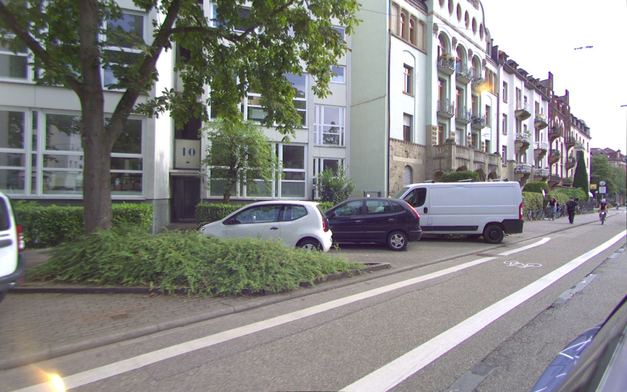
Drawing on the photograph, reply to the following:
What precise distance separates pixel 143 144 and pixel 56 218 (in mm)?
3846

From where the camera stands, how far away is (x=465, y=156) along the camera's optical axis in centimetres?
2442

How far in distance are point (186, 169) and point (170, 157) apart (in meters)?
1.03

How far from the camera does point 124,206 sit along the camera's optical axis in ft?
33.4

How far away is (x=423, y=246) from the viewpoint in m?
10.5

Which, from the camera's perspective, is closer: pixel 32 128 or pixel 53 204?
pixel 53 204

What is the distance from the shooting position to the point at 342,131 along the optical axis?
23724 millimetres

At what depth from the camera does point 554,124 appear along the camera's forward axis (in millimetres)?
50074

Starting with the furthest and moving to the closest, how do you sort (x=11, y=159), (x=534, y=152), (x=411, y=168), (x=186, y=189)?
(x=534, y=152) > (x=411, y=168) > (x=186, y=189) > (x=11, y=159)

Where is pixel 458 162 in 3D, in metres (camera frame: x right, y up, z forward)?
(11.03, 2.09, 23.94)

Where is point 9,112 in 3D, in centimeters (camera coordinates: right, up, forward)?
(-1118, 287, 1210)

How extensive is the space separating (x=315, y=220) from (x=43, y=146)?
1006cm

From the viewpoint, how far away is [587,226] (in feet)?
63.0

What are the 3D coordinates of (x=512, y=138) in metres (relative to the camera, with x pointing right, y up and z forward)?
(23.40, 5.91, 37.36)

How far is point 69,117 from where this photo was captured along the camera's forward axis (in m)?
12.4

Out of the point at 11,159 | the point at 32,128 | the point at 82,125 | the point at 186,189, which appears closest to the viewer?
the point at 82,125

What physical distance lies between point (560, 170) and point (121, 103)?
210 feet

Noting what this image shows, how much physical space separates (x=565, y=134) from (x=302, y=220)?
210 feet

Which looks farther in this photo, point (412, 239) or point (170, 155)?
point (170, 155)

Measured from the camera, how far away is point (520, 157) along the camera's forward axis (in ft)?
126

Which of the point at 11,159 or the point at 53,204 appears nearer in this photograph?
the point at 53,204

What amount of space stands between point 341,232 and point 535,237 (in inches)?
370

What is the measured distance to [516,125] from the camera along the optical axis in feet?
122
